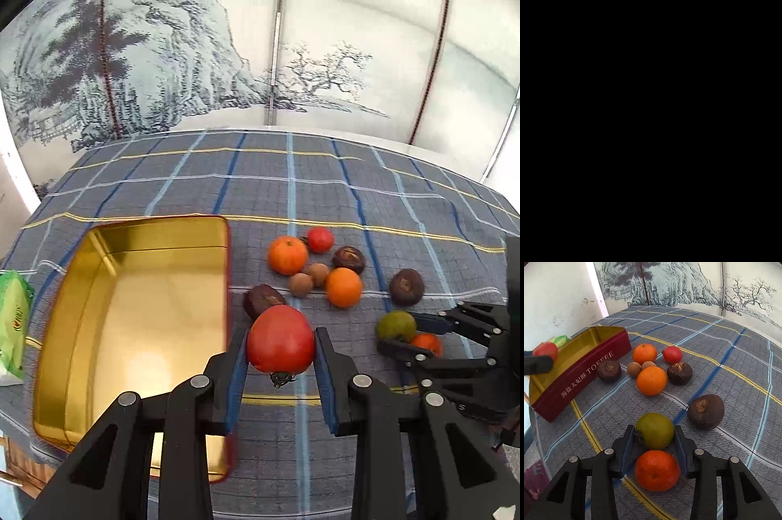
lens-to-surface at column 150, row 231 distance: 26.2 centimeters
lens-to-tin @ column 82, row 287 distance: 23.0 centimeters
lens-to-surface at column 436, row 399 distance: 5.5 centimeters
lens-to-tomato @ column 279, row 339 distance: 9.7 centimeters
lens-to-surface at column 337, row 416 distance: 6.2 centimeters
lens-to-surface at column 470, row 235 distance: 32.3 centimeters
